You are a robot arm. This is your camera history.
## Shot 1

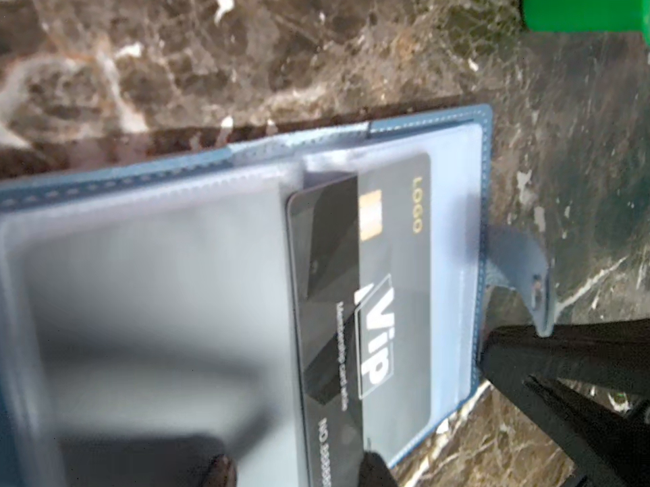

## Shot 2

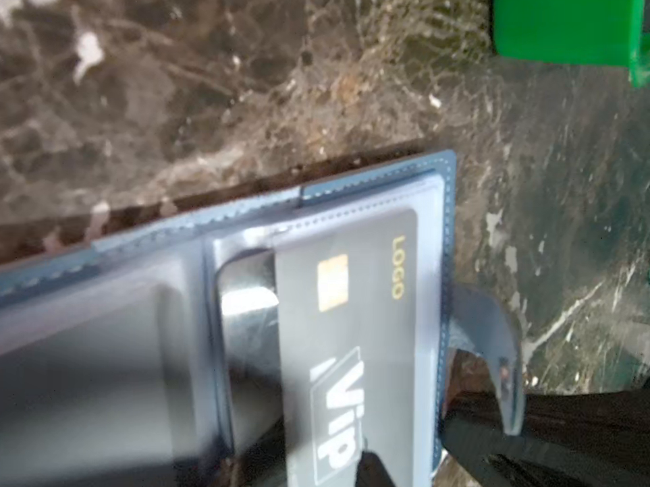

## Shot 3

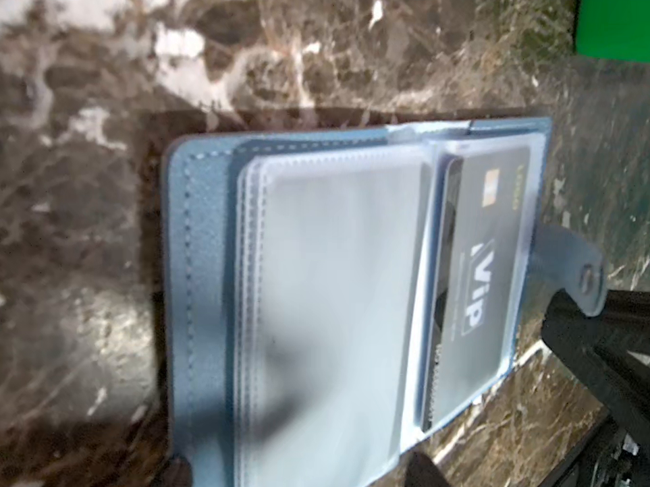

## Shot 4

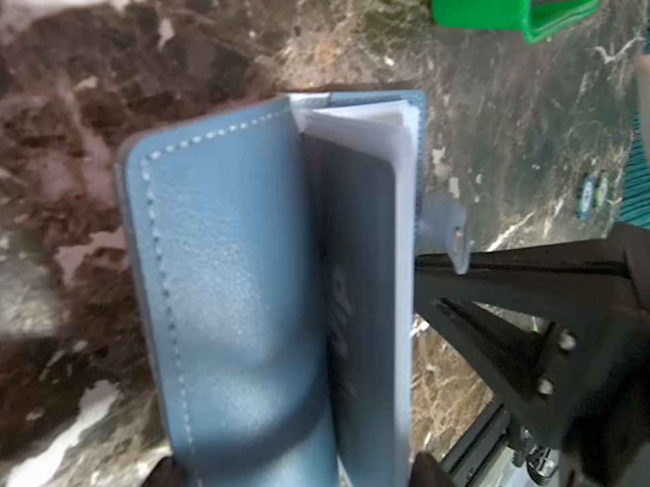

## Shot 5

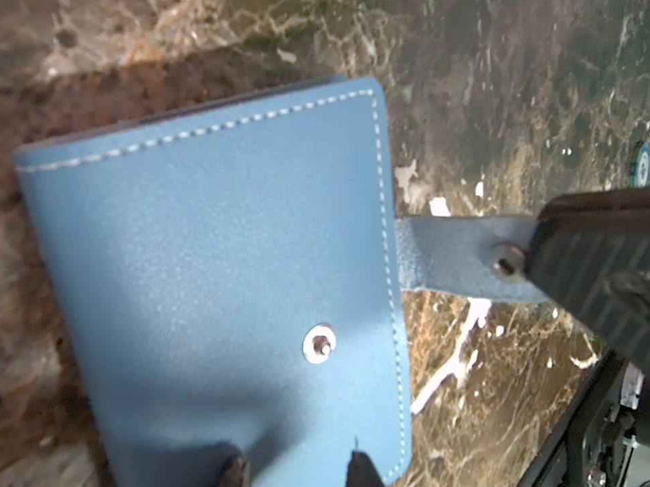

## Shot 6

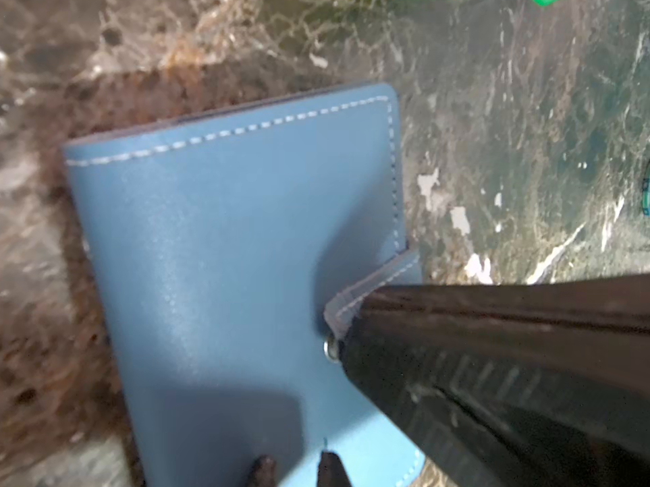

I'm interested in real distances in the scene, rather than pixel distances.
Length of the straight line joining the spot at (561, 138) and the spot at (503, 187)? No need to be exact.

59 mm.

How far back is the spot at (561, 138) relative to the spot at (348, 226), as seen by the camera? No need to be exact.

120 mm.

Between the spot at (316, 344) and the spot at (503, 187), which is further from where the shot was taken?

The spot at (503, 187).

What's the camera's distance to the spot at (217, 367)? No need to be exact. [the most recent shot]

84 mm.

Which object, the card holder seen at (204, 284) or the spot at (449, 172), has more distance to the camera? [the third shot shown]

The spot at (449, 172).

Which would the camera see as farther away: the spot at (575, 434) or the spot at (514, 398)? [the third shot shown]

The spot at (575, 434).

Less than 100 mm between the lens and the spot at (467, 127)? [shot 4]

No.

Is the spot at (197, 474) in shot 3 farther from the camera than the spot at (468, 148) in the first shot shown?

No.

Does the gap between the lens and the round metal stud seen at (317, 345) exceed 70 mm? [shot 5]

Yes.

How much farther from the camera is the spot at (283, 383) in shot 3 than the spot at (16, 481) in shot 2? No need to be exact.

35 mm.

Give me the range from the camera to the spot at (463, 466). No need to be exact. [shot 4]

316 mm.

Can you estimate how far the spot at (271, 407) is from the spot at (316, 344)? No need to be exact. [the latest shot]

16 mm.

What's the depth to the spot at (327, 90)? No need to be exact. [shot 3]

104 mm.

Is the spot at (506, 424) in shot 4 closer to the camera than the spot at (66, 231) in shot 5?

No.

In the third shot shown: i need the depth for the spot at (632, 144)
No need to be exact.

280 mm.

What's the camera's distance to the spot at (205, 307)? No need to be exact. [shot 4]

89 mm.

